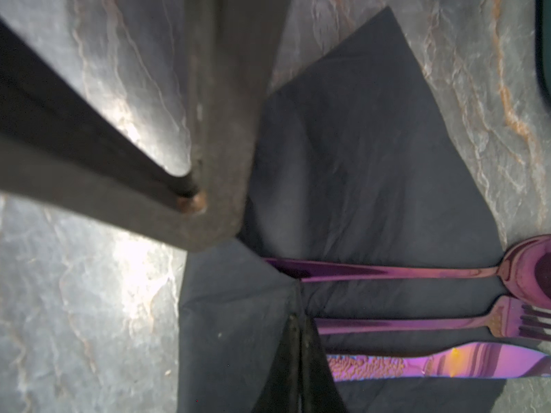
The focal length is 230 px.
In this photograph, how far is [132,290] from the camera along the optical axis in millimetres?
95

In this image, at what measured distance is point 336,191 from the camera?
101 mm

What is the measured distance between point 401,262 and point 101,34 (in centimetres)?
14.8

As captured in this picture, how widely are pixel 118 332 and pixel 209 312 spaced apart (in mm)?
33

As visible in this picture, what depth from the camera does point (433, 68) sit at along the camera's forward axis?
0.337ft

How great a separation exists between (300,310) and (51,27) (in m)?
0.131

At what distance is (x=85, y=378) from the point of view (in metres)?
0.096

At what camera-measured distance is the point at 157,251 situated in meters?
0.095

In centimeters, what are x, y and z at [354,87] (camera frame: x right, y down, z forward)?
(3.5, -4.9, 9.7)

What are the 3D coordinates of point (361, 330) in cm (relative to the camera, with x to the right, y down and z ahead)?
(4.1, 5.5, 10.9)

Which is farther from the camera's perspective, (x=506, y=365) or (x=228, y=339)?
(x=506, y=365)

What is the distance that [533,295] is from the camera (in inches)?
4.33

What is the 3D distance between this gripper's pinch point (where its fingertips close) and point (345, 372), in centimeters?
3.7

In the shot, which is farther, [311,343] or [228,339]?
[228,339]

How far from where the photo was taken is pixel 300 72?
0.094 metres

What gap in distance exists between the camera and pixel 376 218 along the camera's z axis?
105mm

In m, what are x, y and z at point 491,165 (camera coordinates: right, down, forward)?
(0.117, -0.021, 0.113)

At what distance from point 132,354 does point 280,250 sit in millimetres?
68

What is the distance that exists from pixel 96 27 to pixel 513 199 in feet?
0.675

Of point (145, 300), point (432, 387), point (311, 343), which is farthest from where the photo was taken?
point (432, 387)

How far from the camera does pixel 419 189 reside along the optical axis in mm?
107

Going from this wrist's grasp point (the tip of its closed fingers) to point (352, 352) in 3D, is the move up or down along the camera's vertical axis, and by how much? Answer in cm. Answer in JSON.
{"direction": "down", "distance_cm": 1.8}

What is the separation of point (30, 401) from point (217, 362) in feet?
0.210

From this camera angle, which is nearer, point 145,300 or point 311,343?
point 311,343

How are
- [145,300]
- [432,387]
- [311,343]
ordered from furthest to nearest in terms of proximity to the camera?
[432,387], [145,300], [311,343]

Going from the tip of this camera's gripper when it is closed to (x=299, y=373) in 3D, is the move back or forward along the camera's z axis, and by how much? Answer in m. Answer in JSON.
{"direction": "back", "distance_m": 0.027}

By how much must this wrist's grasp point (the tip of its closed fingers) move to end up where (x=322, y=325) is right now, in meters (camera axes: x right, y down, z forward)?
(0.013, 0.003, 0.010)
